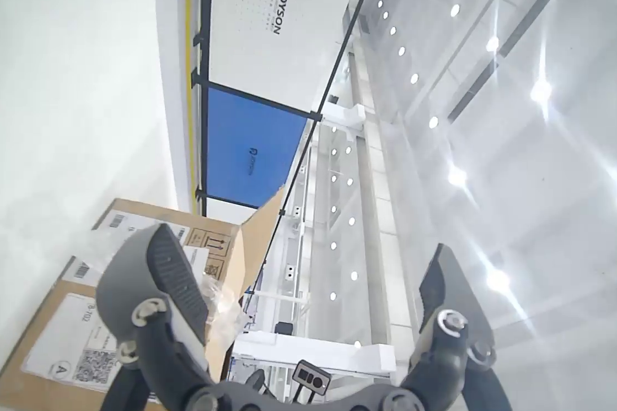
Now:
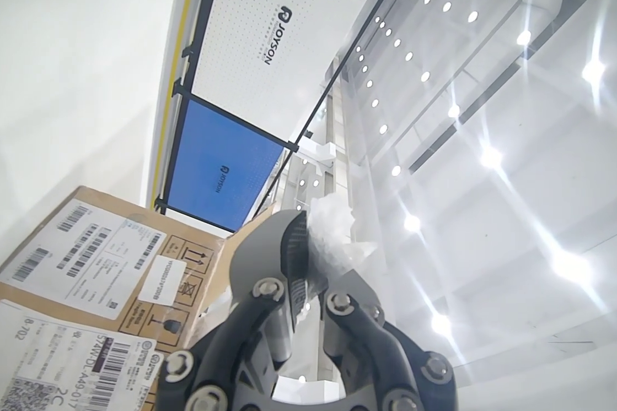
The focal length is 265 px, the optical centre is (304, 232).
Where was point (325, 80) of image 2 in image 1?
[341, 37]
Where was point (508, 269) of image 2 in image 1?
[568, 213]
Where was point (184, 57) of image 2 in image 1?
[196, 45]
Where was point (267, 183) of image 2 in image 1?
[296, 158]
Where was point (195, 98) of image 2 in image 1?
[213, 85]
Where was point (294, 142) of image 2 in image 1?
[316, 111]
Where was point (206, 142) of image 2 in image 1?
[232, 128]
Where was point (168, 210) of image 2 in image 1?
[208, 199]
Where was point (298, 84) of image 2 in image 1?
[312, 48]
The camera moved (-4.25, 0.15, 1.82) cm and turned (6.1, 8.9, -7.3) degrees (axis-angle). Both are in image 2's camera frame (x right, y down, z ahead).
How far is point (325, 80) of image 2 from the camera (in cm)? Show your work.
Match in image 1: (341, 37)
Lens distortion: small
Corrected for the turn = (341, 37) rotated by (-6.1, -8.9, 7.3) degrees = (319, 83)
Disparity in x = 319 - 325 = -6 px, too small to triangulate
Depth by eye ≈ 209.3 cm
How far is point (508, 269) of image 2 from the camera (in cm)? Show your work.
Match in image 1: (568, 213)
Lens distortion: too large to triangulate
Depth by eye ≈ 410.9 cm
